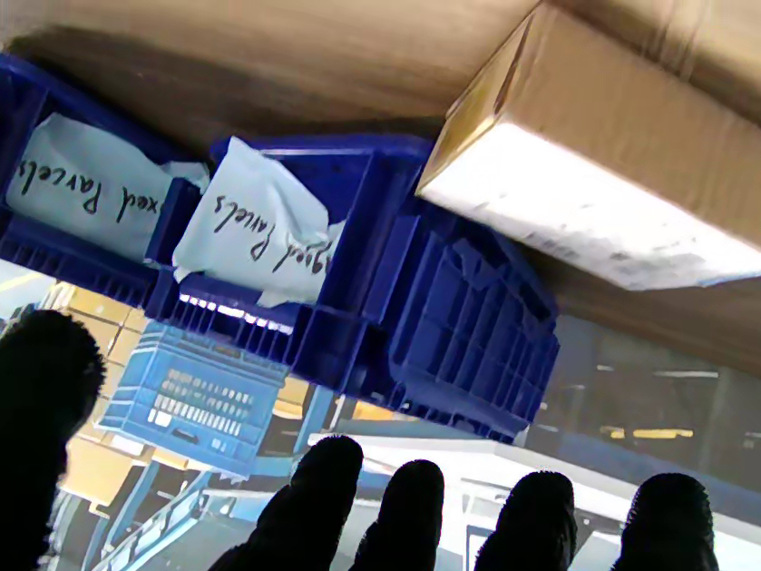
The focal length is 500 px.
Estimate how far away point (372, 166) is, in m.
0.258
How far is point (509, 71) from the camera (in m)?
0.159
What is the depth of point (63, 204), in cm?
37.0
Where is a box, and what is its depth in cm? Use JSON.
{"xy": [619, 181], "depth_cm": 16.4}
